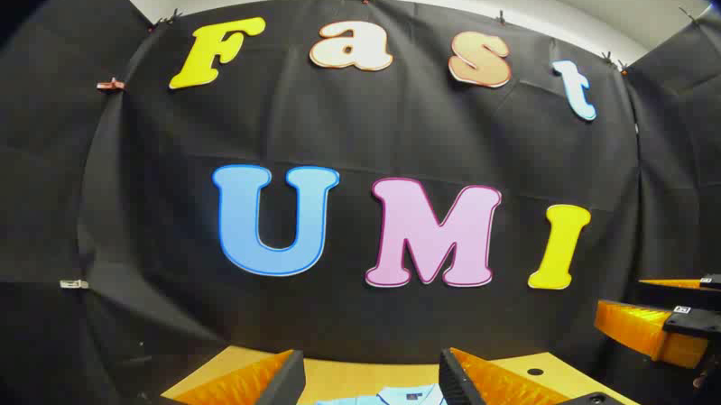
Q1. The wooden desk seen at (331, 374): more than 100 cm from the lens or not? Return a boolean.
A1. false

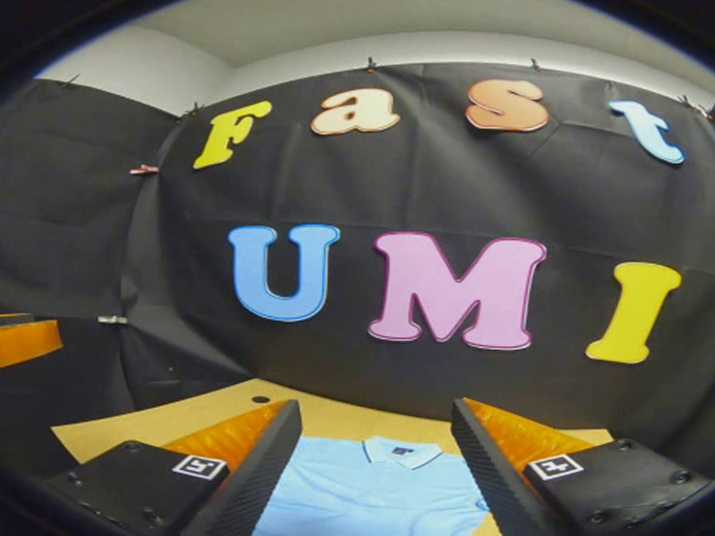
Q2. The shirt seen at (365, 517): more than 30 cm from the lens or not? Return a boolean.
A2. true

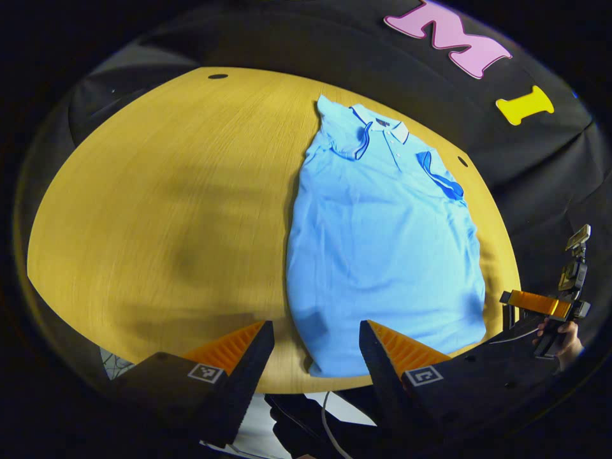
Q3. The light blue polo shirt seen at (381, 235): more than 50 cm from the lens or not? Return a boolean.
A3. false

